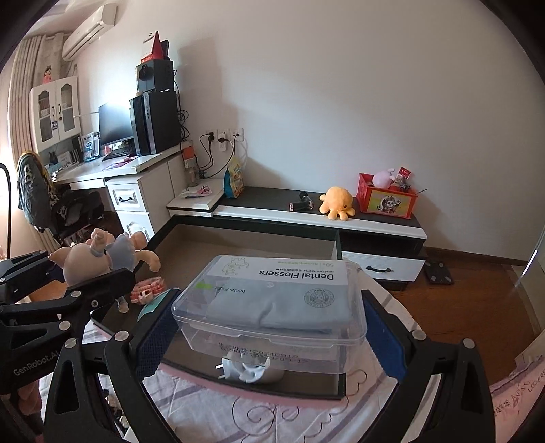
What distance separates pixel [388, 238] from the camera, in cm? Estimated at 106.3cm.
the camera and pixel [221, 344] less than 20cm apart? (Y/N) Y
camera distance: pixel [243, 215] less than pixel [182, 399]? (Y/N) N
Which is closer: pixel [240, 235], pixel [286, 117]? Pixel [240, 235] is nearer the lens.
Distance, pixel [221, 344] to pixel [243, 215], in cm? It's about 100.7cm.
Could you estimate how far pixel [309, 368] is from the camera, in cm? Roughly 8.1cm from the viewpoint.
How far off is pixel [388, 238] from pixel [286, 117], in cm? About 90.6cm, straight-line.
If I drew a straight line from pixel [182, 399] to pixel [240, 235], how long would it be, in cm? Just about 25.8cm.
